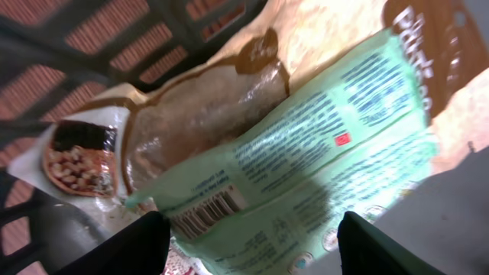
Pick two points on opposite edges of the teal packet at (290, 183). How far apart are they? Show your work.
Physical span ≈ 11.0 cm
Opposite edges: (185, 253), (420, 98)
Span in the image = √((420 − 185)² + (253 − 98)²) = 282 px
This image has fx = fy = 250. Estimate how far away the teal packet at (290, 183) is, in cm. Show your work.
Depth = focal length × physical span ÷ span in the image = 250 × 11.0 ÷ 282 = 9.8 cm
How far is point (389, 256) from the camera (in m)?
0.061
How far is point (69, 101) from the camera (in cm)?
9.7
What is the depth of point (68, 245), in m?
0.152
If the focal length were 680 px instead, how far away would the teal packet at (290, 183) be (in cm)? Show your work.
Depth = focal length × physical span ÷ span in the image = 680 × 11.0 ÷ 282 = 26.5 cm
